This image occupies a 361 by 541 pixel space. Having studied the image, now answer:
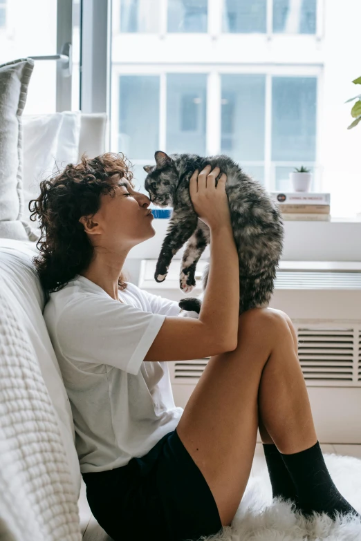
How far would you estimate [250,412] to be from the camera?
1.17 metres

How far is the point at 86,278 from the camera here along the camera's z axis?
1.25 m

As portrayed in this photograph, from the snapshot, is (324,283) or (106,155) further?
(324,283)

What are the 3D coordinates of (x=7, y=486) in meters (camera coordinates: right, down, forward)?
(-0.24, 0.29, 0.71)

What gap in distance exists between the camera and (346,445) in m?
2.03

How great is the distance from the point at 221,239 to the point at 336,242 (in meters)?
1.41

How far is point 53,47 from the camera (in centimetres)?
253

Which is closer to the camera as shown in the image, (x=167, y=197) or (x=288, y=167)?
(x=167, y=197)

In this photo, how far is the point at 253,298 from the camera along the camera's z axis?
138 centimetres

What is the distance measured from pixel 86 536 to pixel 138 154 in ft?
6.62

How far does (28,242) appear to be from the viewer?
1.56m

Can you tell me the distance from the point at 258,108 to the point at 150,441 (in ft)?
7.19

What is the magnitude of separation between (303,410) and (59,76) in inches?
79.4

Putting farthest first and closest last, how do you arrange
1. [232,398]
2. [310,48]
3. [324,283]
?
[310,48] > [324,283] > [232,398]

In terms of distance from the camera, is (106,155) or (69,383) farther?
(106,155)

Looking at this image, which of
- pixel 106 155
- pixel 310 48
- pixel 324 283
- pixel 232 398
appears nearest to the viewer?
pixel 232 398

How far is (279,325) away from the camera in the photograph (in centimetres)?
122

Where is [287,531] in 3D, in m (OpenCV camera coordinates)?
(0.24, 0.59, 1.19)

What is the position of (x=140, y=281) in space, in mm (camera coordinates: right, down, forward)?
(-167, 47, 2207)

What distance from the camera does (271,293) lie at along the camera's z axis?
4.61ft

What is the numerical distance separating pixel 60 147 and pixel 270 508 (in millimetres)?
1439

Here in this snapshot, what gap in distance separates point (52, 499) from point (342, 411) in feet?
4.87

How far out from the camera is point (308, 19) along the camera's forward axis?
2.78 m
